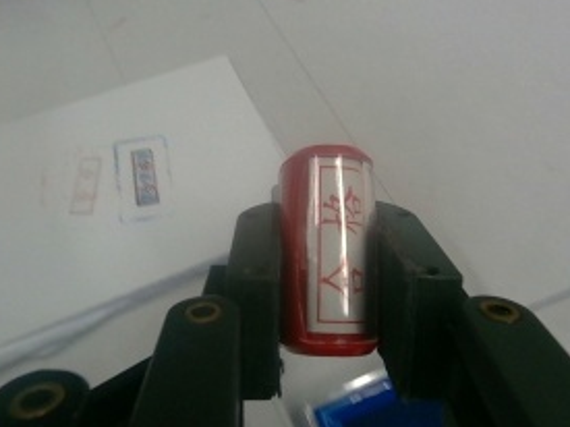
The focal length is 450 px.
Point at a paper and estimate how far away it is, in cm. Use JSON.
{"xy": [67, 233], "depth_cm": 19.0}
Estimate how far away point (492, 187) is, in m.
0.224
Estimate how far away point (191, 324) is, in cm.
6.8
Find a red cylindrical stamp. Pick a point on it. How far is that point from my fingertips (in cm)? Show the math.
Where the fingertips would meet: at (318, 241), depth ≈ 11.2 cm
Red cylindrical stamp: at (326, 245), depth ≈ 9.2 cm
Ahead = object depth − fingertip depth = 9.2 − 11.2 = -2.0 cm
Right of the fingertips ≈ 0.0 cm
Down from the fingertips ≈ 0.0 cm
Straight-line distance = √(ahead² + right² + down²) = √((-2.0)² + 0.0² + 0.0²) = 2.0 cm
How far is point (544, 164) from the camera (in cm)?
23.3
